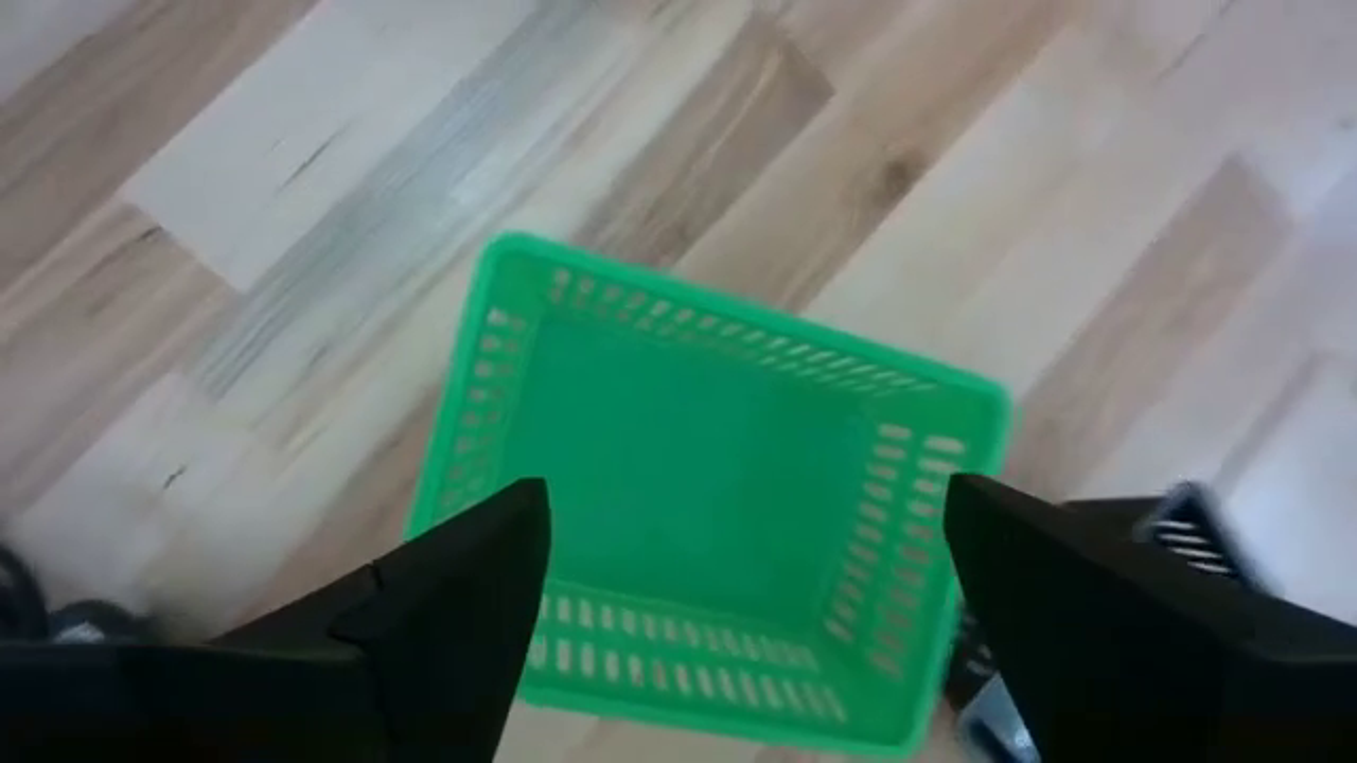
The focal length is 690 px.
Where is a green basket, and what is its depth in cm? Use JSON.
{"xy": [747, 444], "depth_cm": 24.2}
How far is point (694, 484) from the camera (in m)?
0.239
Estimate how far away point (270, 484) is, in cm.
21.1
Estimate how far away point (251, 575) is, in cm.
21.2
